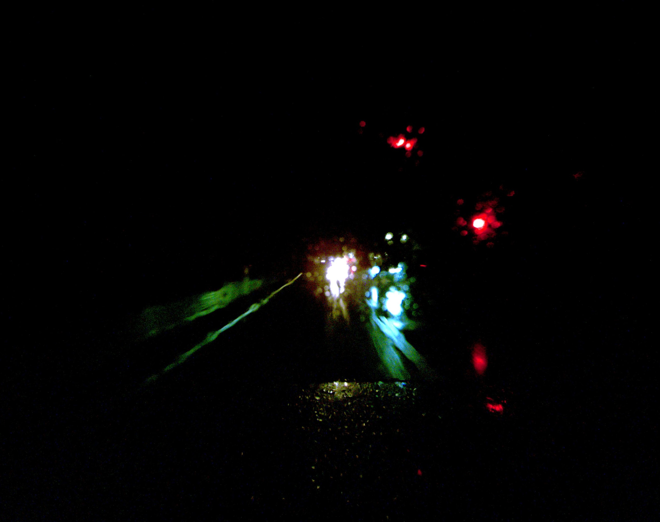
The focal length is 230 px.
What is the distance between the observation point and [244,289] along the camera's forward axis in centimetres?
874

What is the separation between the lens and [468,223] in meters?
34.5

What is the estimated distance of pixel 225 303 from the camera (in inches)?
283

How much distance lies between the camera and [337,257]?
4810 cm

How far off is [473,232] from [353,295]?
6.15m

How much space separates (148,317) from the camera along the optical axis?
408 centimetres

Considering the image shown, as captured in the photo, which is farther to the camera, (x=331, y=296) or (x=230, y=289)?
(x=331, y=296)

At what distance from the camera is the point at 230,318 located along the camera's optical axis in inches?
254

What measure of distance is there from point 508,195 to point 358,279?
1678 inches

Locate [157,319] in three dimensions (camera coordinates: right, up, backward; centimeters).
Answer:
(-322, -104, -430)

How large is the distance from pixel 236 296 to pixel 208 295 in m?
1.83

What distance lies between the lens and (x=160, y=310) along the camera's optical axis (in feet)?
14.4

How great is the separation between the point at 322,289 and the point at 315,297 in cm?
238

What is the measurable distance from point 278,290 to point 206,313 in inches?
238

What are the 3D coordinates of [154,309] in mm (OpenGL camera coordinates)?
(-3241, -841, -4240)

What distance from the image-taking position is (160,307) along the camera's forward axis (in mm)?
4362

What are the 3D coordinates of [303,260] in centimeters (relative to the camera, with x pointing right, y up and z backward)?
(-736, 79, -6093)

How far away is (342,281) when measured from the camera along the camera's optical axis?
16.5m

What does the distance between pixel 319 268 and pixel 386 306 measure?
2955 centimetres
